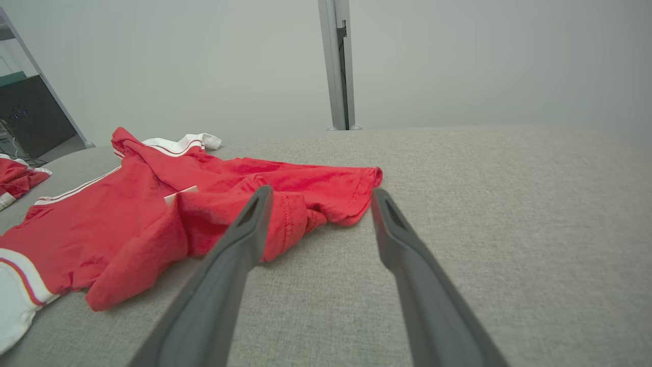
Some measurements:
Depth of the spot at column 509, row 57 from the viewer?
Looks like 53.2 centimetres.

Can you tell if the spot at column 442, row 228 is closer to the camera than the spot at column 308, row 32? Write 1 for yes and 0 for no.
1

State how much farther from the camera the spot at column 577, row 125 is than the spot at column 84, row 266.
38.4 centimetres.

